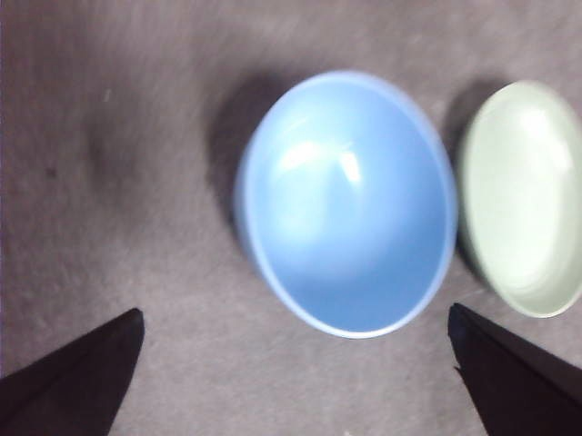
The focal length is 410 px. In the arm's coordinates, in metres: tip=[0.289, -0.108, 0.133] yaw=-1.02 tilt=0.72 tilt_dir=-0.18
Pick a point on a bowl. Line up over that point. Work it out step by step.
Bowl: pixel (350, 204)
Where the gripper would land: (193, 302)
Gap right in the image ≈ 0.098 m
Gap up in the image ≈ 0.061 m
Image right, in the arm's axes = (cos(yaw), sin(yaw)) = (cos(-1.02), sin(-1.02)) = (0.523, -0.852)
Image up, in the arm's axes = (-sin(yaw), cos(yaw)) = (0.852, 0.523)
Move = gap right * image right + gap up * image up = 0.098 * (0.523, -0.852) + 0.061 * (0.852, 0.523) = (0.103, -0.052) m
Goal = tip + move = (0.289, -0.108) + (0.103, -0.052) = (0.392, -0.160) m
Distance to move = sqrt(0.103^2 + (-0.052)^2) = 0.115 m
Already lined up (within 0.02 m)? 0.115 >= 0.02, so no
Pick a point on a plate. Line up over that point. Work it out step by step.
Plate: pixel (523, 194)
Where the gripper would land: (193, 302)
Gap right in the image ≈ 0.299 m
Gap up in the image ≈ 0.089 m
Image right, in the arm's axes = (cos(yaw), sin(yaw)) = (cos(-1.02), sin(-1.02)) = (0.523, -0.852)
Image up, in the arm's axes = (-sin(yaw), cos(yaw)) = (0.852, 0.523)
Move = gap right * image right + gap up * image up = 0.299 * (0.523, -0.852) + 0.089 * (0.852, 0.523) = (0.232, -0.208) m
Goal = tip + move = (0.289, -0.108) + (0.232, -0.208) = (0.521, -0.316) m
Distance to move = sqrt(0.232^2 + (-0.208)^2) = 0.312 m
Already lined up (within 0.02 m)? 0.312 >= 0.02, so no
